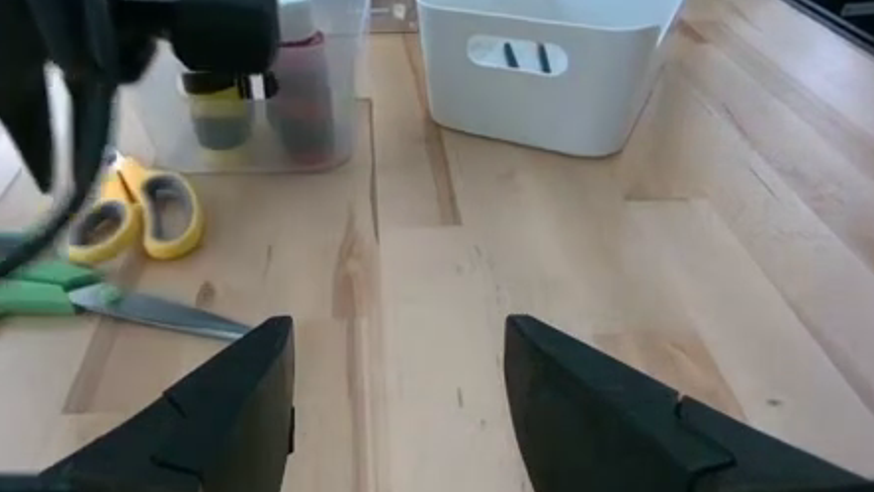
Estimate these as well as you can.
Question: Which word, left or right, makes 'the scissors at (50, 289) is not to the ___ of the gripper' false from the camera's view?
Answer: left

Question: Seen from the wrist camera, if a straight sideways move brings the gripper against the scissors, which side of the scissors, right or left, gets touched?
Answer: right

